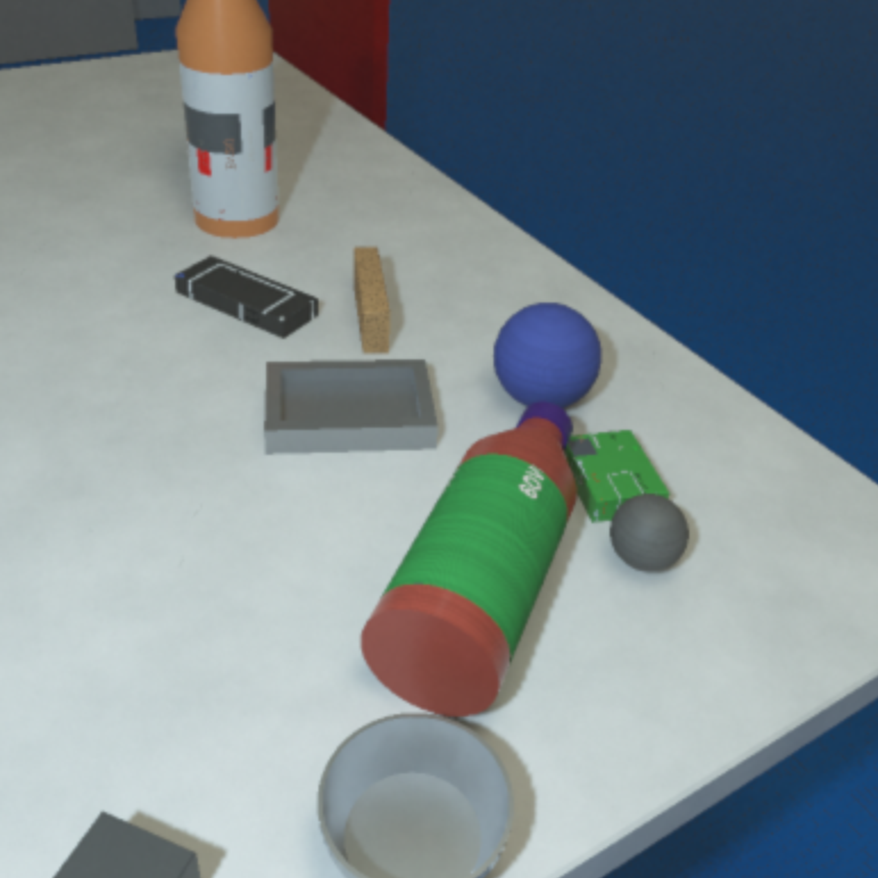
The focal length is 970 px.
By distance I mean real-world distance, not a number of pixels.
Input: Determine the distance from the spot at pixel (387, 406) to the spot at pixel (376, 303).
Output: 83 millimetres
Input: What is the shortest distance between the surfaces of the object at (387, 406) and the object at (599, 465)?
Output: 72 millimetres
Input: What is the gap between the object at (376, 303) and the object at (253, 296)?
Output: 27 millimetres
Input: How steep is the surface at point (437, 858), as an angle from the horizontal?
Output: 0 deg
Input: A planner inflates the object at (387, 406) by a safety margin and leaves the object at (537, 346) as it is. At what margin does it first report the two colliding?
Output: 41 millimetres
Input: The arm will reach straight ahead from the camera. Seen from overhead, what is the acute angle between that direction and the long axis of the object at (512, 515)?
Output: 18 deg
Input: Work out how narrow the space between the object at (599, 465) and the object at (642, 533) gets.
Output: 10 millimetres
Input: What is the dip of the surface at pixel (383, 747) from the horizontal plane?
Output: 73 deg
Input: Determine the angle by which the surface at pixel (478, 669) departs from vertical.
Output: 0 deg
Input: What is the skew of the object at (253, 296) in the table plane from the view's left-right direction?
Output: 32 deg
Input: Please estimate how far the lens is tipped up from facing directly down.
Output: 51 deg
